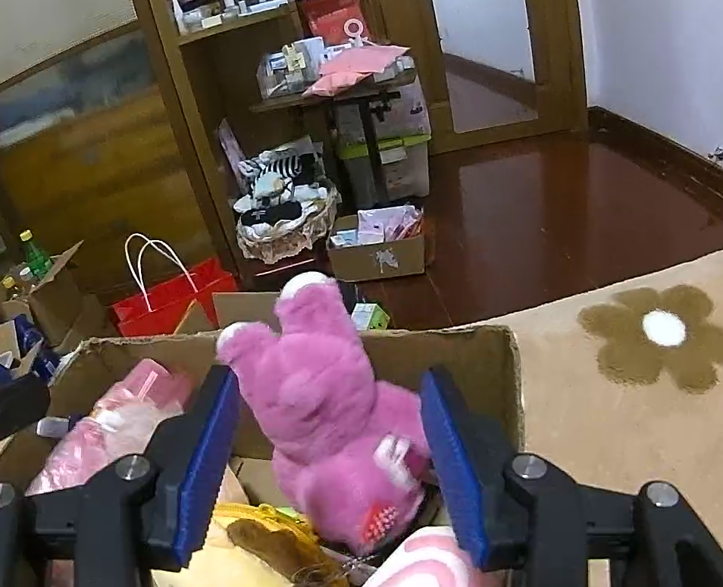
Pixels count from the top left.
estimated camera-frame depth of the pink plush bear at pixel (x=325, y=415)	6.6 inches
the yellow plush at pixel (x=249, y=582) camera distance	5.8 inches
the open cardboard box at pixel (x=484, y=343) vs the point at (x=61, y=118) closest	the open cardboard box at pixel (x=484, y=343)
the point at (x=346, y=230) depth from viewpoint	46.4 inches
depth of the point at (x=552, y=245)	47.7 inches
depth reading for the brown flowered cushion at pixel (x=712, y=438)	8.0 inches
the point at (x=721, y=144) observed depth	43.5 inches
